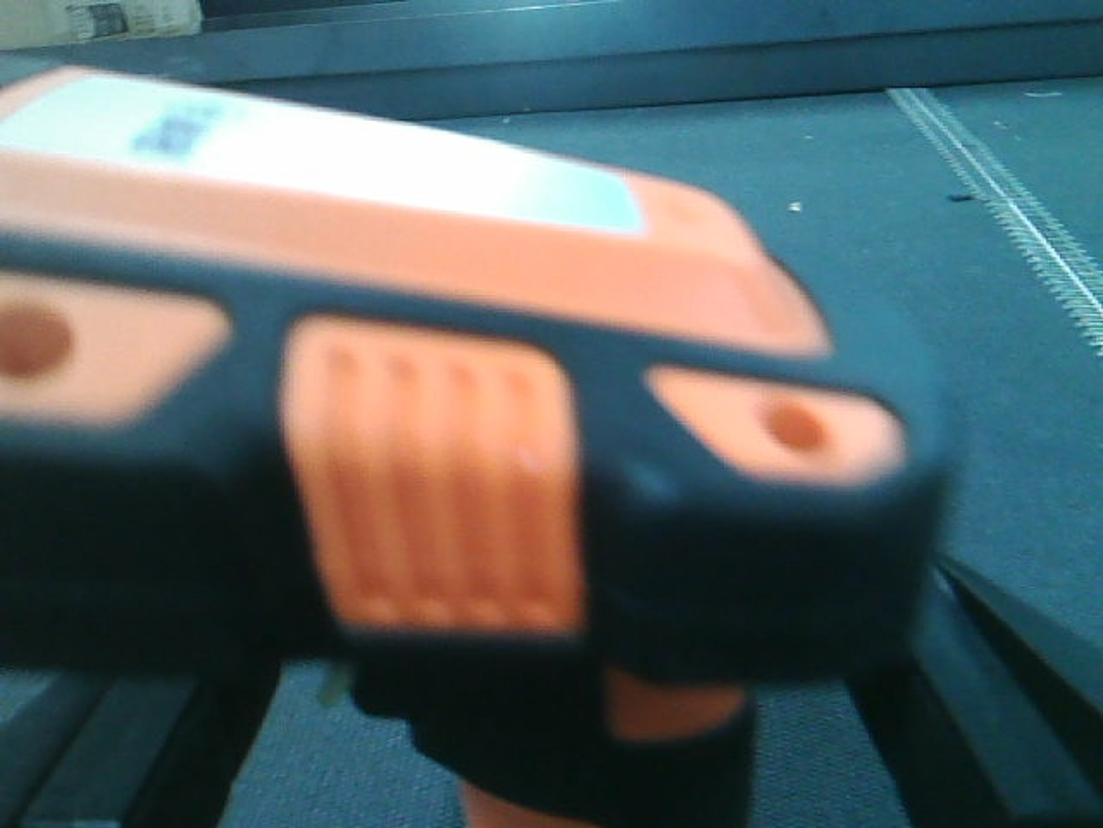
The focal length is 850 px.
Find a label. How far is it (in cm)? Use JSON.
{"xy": [150, 125], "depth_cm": 6.9}
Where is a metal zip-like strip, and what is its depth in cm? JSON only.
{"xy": [1071, 275], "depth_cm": 39.6}
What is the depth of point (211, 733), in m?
0.079
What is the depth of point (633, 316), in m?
0.062
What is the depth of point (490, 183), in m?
0.072
